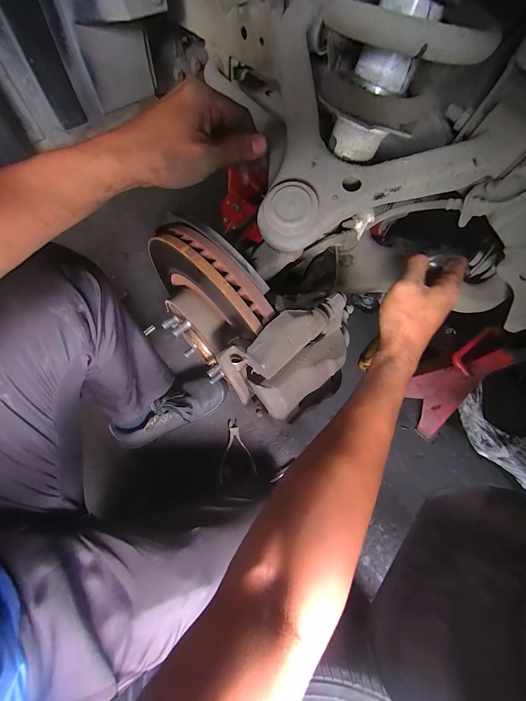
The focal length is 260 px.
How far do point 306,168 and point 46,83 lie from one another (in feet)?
1.770

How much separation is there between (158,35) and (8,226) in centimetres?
60.6

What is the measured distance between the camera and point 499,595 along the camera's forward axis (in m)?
0.225

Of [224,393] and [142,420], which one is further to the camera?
[224,393]

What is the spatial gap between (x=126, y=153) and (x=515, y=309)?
1.739 ft

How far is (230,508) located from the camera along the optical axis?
46.4 centimetres

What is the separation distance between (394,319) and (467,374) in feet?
1.154

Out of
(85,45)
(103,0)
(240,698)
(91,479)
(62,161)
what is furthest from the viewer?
(91,479)

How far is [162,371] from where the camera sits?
523 millimetres

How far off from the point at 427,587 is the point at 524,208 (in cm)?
48.1

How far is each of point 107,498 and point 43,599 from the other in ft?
1.067

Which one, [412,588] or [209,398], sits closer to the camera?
[412,588]

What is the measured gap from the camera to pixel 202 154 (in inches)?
8.87

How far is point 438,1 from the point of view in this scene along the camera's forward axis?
0.209m

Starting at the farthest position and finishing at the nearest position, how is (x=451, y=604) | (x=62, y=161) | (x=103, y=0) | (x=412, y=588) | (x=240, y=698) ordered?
1. (x=103, y=0)
2. (x=412, y=588)
3. (x=451, y=604)
4. (x=62, y=161)
5. (x=240, y=698)

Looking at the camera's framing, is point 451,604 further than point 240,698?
Yes

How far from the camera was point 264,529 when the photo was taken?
8.85 inches

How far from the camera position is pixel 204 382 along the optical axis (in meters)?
0.676

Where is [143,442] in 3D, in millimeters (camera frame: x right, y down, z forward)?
(-282, 219, 605)

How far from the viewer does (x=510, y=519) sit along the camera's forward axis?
0.259 meters

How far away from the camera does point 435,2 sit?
8.29 inches

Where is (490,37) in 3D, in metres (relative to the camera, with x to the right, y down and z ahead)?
(0.181, -0.249, 0.203)

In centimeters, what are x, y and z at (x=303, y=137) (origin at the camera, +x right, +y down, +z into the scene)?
(4.6, -24.3, 29.1)
